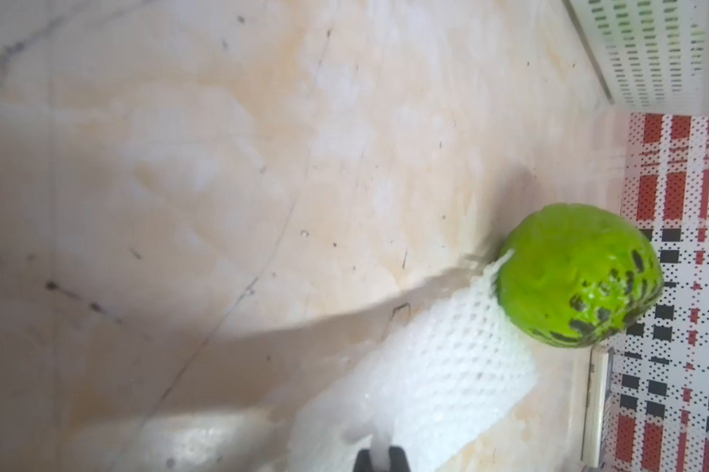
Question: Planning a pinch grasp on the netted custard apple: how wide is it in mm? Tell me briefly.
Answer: Side to side, the width of the netted custard apple is about 69 mm.

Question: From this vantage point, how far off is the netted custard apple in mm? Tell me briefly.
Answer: The camera is separated from the netted custard apple by 149 mm.

